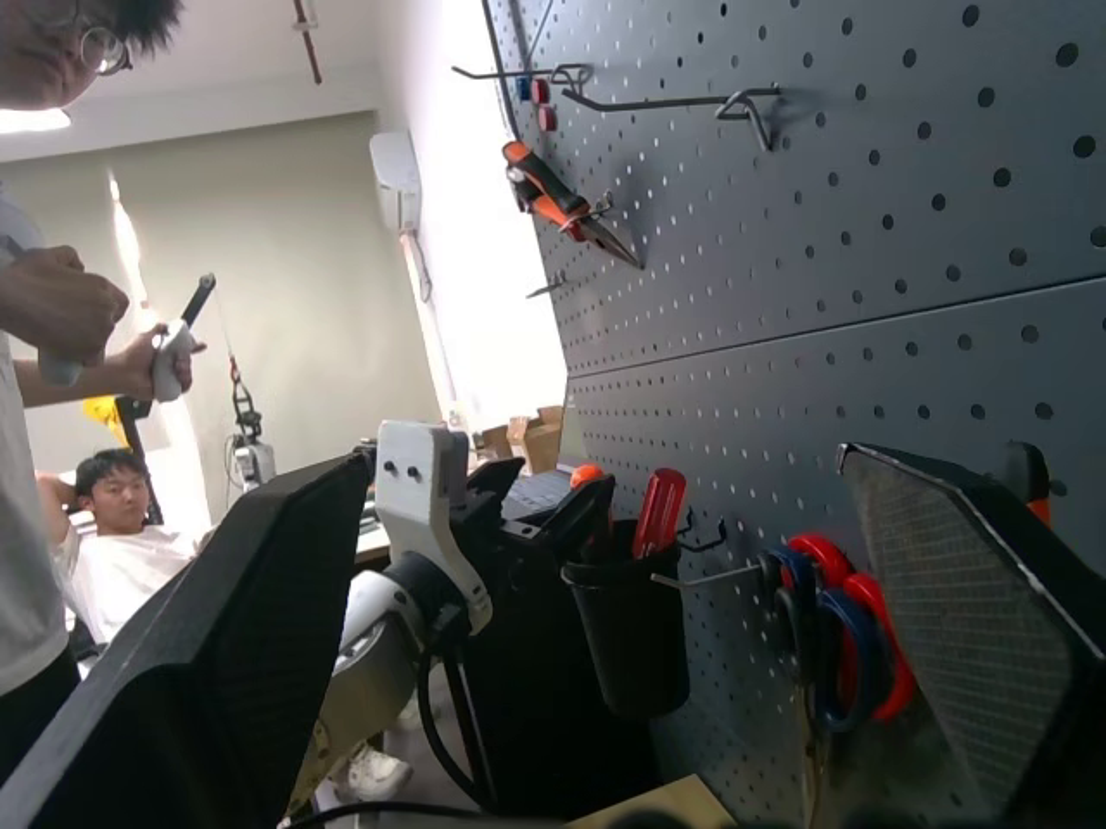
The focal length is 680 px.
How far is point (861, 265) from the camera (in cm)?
26.0
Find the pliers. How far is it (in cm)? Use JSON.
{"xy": [543, 194], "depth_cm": 52.0}
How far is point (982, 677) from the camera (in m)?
0.074
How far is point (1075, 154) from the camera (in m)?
0.174
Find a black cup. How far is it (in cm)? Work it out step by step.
Position in the image: (650, 655)
Endpoints: (582, 623), (681, 617)
Size in pixels = √((681 − 582)² + (623 − 617)²) = 99 px
Real size ≈ 6.2 cm
Depth = focal length × real size / size in pixels = 680 × 6.2 / 99 = 42.6 cm
